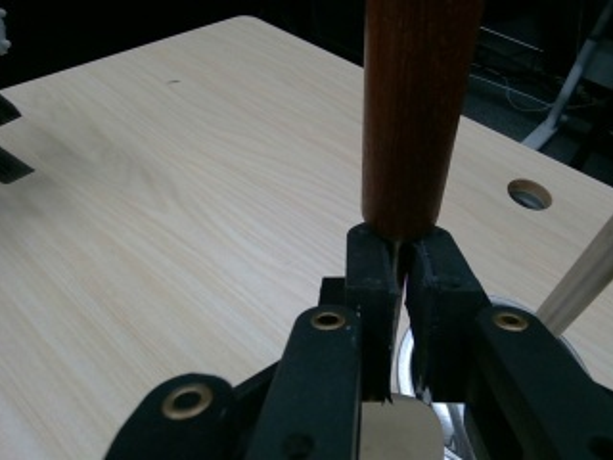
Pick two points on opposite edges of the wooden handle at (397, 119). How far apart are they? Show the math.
Real size ≈ 1.7 cm
Opposite edges: (365, 118), (456, 121)
Apparent size = sqrt((456 - 365)^2 + (121 - 118)^2) = 91 px
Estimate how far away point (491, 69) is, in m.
2.095
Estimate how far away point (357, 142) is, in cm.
48.7
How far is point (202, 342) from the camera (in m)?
0.304
